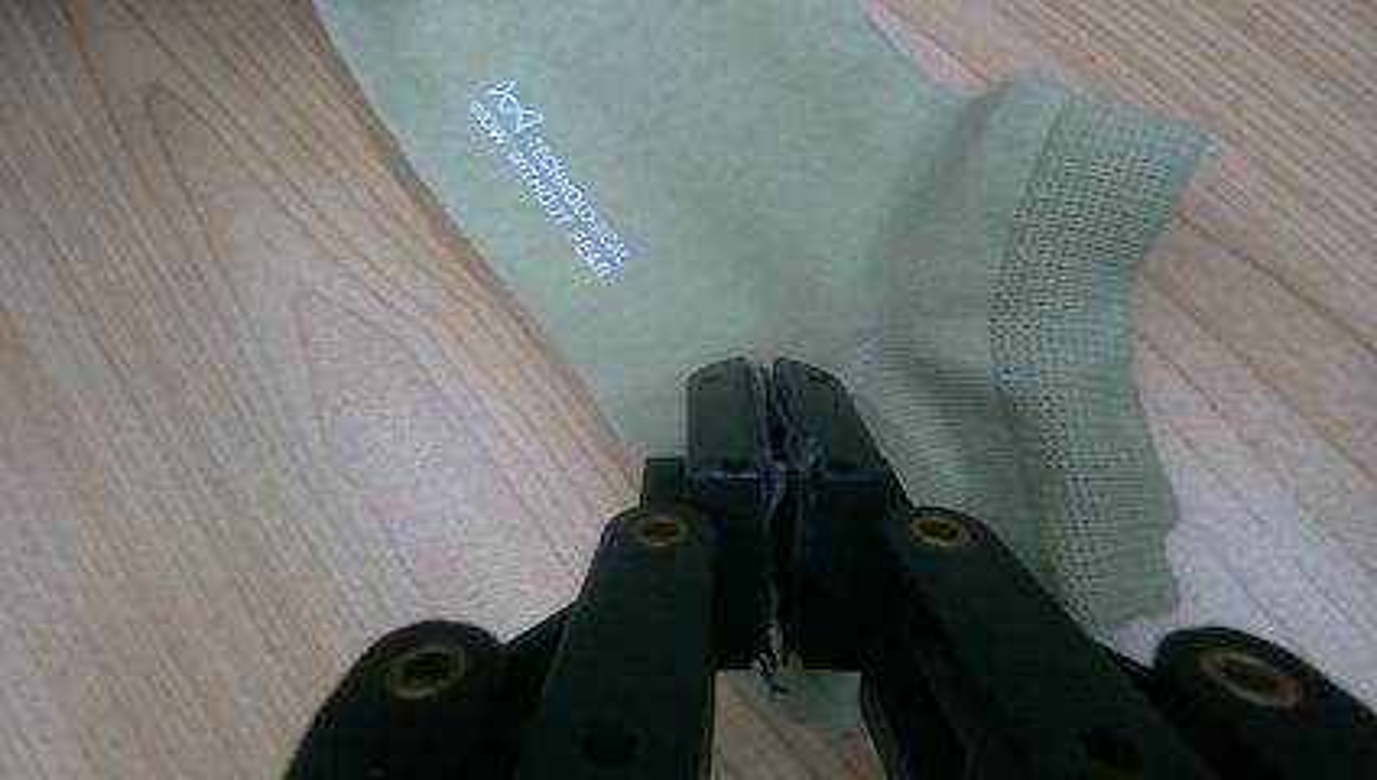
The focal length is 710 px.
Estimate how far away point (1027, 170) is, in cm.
10.3
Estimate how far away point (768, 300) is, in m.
0.098
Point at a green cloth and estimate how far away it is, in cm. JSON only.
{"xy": [725, 186], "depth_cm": 10.3}
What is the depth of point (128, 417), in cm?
12.7
